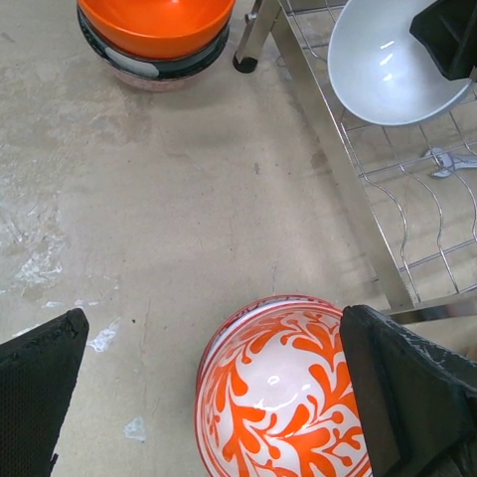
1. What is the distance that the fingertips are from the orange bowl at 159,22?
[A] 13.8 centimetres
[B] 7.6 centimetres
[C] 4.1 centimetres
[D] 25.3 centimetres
[D]
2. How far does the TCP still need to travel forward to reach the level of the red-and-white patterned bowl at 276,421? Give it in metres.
0.016 metres
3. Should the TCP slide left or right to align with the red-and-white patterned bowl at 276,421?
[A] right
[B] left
[A]
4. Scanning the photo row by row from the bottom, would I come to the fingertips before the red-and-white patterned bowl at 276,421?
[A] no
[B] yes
[A]
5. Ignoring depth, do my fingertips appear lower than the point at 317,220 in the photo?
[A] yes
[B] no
[A]
